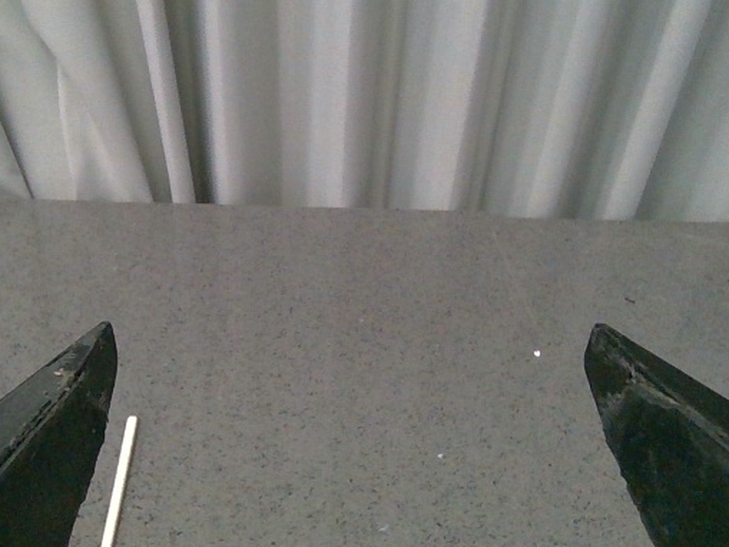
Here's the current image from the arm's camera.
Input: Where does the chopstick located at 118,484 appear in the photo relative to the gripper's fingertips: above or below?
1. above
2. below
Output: 2.
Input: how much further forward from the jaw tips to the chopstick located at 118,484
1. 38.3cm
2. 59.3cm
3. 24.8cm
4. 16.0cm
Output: 4.
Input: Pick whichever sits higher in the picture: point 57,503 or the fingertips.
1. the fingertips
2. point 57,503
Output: 1.
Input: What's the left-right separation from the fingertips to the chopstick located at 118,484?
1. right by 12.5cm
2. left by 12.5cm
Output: 2.
